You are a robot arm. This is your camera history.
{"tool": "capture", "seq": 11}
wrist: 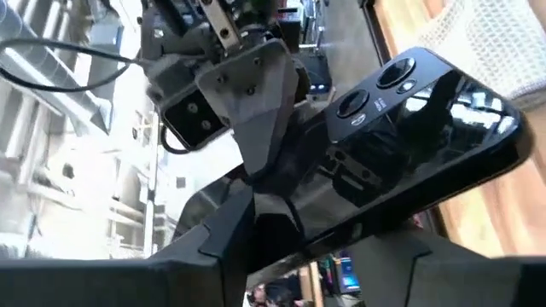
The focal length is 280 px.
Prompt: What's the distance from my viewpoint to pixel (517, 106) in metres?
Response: 0.30 metres

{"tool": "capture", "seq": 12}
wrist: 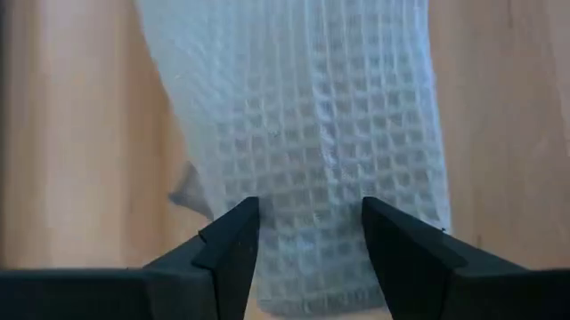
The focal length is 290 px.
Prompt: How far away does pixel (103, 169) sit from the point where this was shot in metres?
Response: 0.17 metres

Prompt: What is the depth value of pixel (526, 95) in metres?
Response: 0.13 metres

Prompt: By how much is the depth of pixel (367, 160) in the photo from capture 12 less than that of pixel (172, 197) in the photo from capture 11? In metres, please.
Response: 3.79 metres

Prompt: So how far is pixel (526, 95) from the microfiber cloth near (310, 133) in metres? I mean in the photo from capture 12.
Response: 0.10 metres

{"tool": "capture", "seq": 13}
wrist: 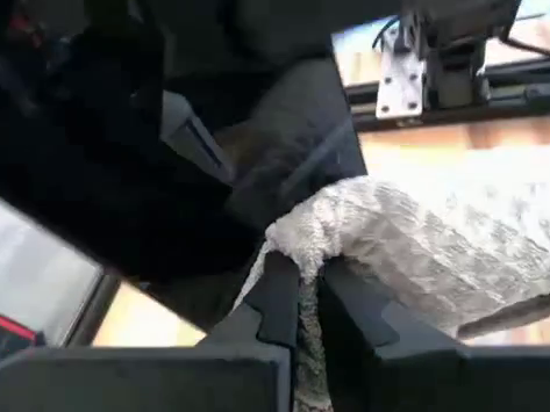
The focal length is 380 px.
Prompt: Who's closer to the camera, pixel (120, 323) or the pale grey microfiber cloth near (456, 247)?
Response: the pale grey microfiber cloth near (456, 247)

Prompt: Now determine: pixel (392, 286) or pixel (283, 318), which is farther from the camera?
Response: pixel (392, 286)

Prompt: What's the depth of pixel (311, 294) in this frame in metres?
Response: 0.09 metres

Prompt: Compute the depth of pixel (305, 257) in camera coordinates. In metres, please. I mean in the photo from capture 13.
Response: 0.09 metres

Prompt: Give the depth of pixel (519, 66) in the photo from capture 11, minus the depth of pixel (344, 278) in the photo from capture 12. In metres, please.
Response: 0.19 metres

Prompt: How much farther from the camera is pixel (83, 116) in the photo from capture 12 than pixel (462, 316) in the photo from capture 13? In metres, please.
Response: 0.07 metres

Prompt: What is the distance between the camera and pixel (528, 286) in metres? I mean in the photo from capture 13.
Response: 0.11 metres

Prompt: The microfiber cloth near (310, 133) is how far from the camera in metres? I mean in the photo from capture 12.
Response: 0.11 metres

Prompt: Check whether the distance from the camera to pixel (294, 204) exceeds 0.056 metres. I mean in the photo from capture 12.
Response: yes

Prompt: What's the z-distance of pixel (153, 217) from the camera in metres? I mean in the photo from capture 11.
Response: 3.69 metres

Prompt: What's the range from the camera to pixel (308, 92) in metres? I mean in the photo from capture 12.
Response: 0.11 metres

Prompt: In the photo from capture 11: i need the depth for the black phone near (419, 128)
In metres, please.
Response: 0.08 metres

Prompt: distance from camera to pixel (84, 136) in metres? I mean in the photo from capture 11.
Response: 2.99 metres

